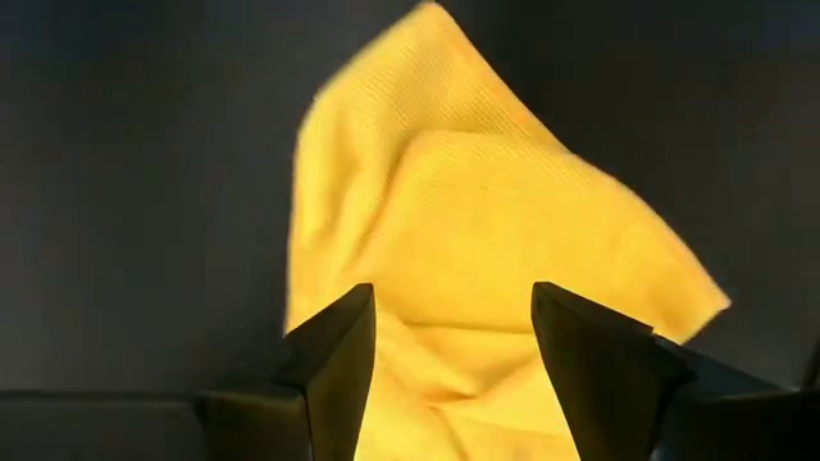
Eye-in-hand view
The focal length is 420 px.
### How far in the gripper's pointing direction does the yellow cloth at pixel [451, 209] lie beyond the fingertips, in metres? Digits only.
0.075

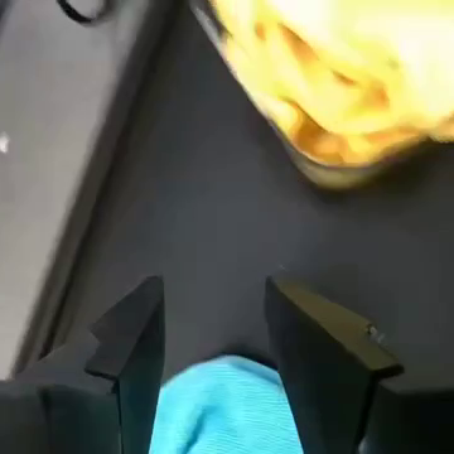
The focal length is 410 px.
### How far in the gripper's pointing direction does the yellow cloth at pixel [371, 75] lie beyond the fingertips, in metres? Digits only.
0.107

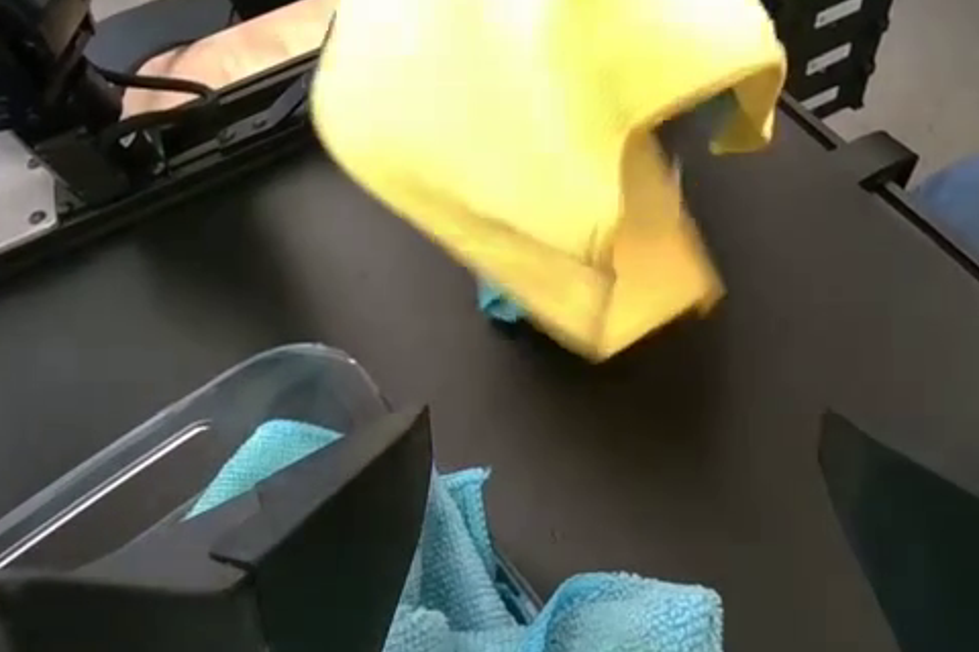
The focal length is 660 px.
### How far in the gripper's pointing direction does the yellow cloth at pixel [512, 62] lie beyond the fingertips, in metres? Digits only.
0.121

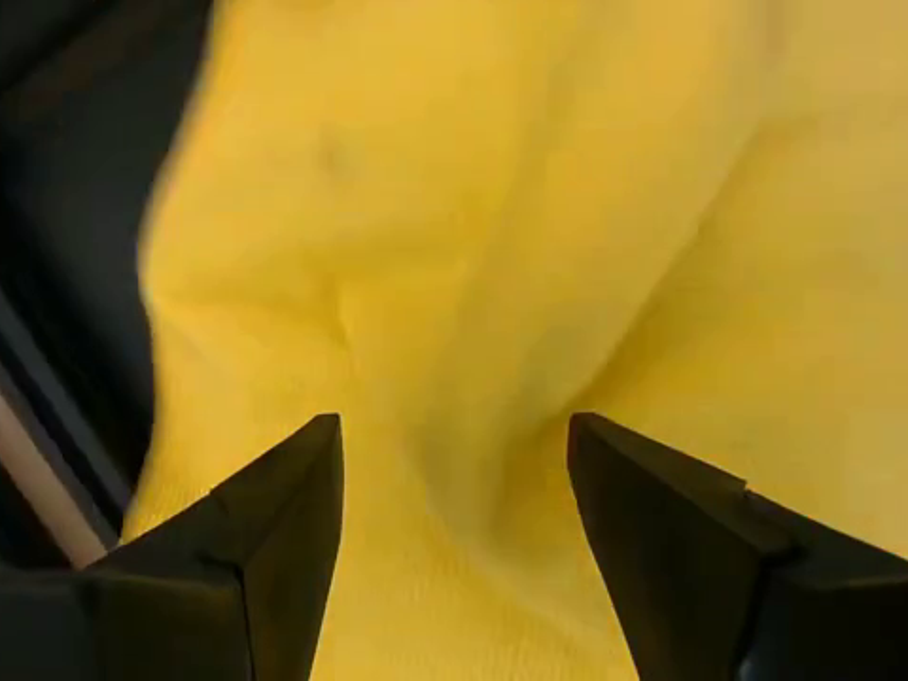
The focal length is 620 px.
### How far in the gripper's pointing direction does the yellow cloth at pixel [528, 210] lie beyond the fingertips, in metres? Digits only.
0.029

